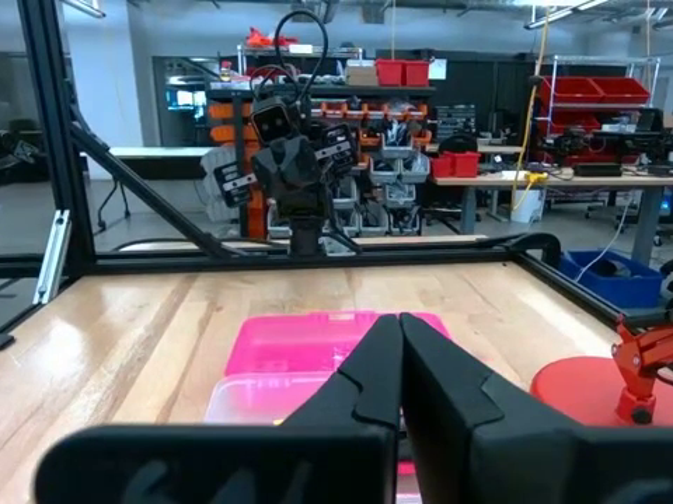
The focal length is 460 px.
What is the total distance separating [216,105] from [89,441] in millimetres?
2925

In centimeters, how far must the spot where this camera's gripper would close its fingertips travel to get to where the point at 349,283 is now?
59.0

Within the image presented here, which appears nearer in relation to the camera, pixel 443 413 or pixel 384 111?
pixel 443 413

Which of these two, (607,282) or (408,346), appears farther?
(607,282)

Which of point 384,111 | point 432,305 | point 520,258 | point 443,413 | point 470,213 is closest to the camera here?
point 443,413

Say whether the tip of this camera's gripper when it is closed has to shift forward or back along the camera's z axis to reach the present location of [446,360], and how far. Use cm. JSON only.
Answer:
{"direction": "back", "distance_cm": 3.2}

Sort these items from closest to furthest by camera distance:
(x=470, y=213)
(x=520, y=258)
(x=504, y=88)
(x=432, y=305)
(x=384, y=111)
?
1. (x=432, y=305)
2. (x=520, y=258)
3. (x=384, y=111)
4. (x=470, y=213)
5. (x=504, y=88)

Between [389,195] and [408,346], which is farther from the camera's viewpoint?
[389,195]

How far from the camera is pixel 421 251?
31.71 inches

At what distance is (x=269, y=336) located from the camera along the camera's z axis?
0.499 m

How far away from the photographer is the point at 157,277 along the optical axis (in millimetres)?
731

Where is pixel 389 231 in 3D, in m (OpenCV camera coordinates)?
(0.282, -0.108, 2.414)

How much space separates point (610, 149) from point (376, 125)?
2193 millimetres

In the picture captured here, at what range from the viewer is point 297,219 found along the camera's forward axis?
2.473 feet

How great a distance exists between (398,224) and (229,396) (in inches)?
85.18

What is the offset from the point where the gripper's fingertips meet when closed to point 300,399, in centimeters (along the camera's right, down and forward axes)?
(-4.4, 10.6, 27.5)

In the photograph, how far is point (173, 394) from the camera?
425 mm

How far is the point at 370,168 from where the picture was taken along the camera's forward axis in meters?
2.359

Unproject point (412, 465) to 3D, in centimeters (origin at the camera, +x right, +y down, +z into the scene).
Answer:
(5.3, 14.9, 31.2)

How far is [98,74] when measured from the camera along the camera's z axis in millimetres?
4806

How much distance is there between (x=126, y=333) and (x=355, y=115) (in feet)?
6.474

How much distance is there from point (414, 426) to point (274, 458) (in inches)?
2.25

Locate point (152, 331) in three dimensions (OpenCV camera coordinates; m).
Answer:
(-0.221, 0.095, 0.550)

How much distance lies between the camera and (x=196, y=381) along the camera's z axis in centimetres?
44.5

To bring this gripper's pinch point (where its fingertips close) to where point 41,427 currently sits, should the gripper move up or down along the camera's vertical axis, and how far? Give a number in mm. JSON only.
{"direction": "down", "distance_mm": 127}

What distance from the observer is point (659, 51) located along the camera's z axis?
4.793 m

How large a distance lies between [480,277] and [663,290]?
2544mm
